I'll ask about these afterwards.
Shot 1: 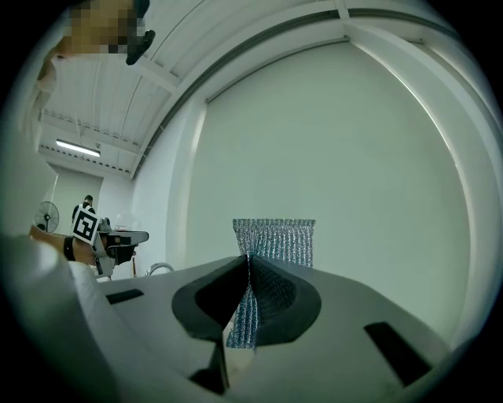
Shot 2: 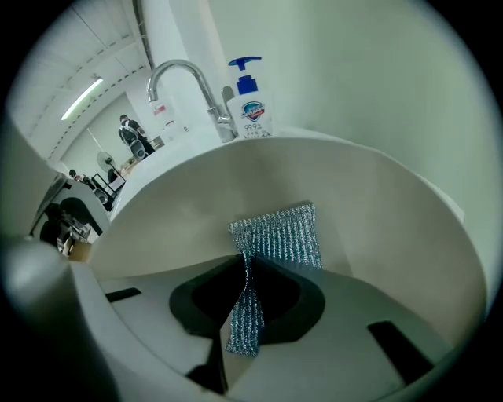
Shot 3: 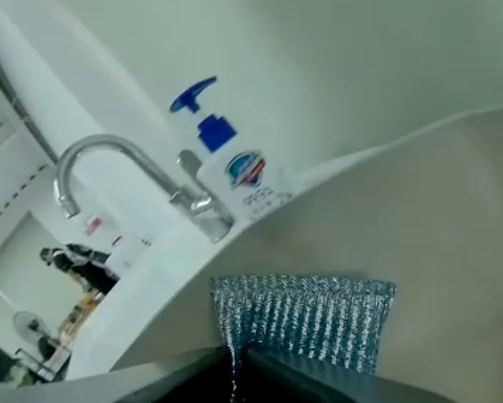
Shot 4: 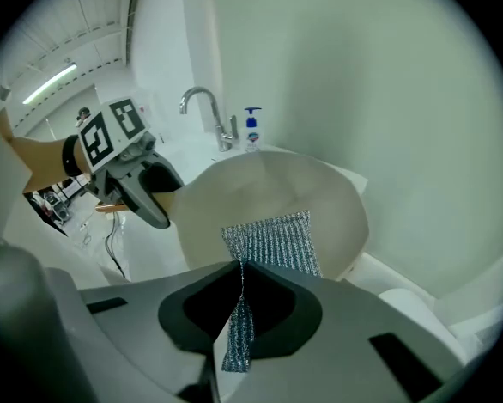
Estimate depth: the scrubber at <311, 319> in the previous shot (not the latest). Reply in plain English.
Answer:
The distance from the camera to the scrubber at <311, 319> in the previous shot (not the latest) is 99 mm.
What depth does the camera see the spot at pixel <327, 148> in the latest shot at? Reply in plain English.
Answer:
The spot at pixel <327, 148> in the latest shot is at a depth of 418 mm.
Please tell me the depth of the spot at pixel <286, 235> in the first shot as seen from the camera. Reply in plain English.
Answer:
In camera coordinates, the spot at pixel <286, 235> in the first shot has a depth of 122 mm.
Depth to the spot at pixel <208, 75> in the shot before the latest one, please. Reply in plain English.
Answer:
The z-distance from the camera to the spot at pixel <208, 75> in the shot before the latest one is 397 mm.
